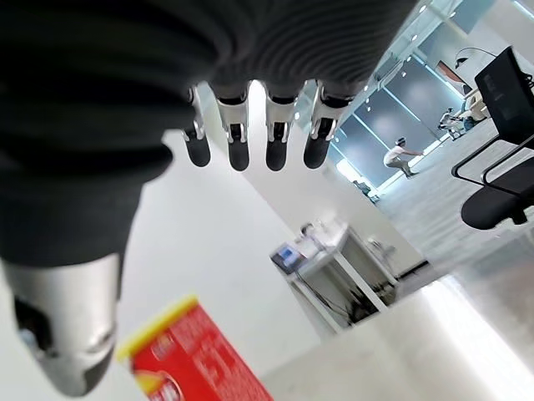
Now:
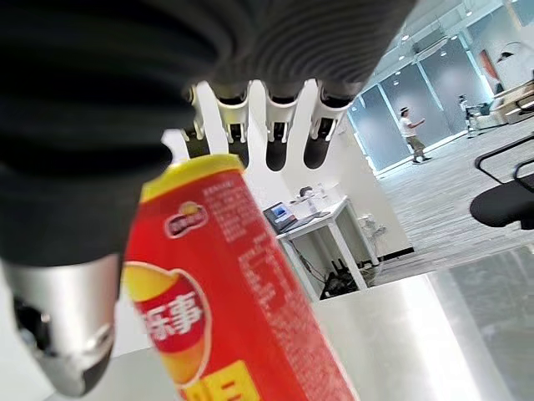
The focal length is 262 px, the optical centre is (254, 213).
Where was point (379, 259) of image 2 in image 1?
[396, 278]
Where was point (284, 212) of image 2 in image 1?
[292, 253]
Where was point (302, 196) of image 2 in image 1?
[304, 234]
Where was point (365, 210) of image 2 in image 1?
[369, 234]
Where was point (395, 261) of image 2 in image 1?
[414, 278]
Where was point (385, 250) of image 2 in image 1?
[400, 268]
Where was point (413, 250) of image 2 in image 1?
[428, 262]
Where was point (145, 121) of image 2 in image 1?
on the gripper
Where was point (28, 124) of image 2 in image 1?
on the gripper
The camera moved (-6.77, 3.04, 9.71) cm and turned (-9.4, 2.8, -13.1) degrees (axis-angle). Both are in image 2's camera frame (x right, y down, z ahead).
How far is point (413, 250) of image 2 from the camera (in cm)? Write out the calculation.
Same point in image 1: (428, 262)
Lens distortion: small
Without the rotation = (428, 262) rotated by (9.4, -2.8, 13.1) degrees = (396, 252)
Disparity in x = 396 − 413 = -17 px
Pixels from centre = 396 − 254 = 142 px
Depth = (focal length × move right − pixels from centre × move ahead) / disparity = (262 × (-6.77) − 142 × 9.71) / (-17) = (-1773.74 − 1378.82) / (-17) = -3152.56 / (-17) = 185.4 cm
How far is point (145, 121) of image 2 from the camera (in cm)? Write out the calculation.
Same point in image 1: it moves with the camera, so can't triangulate
Depth ≈ 4.9 cm
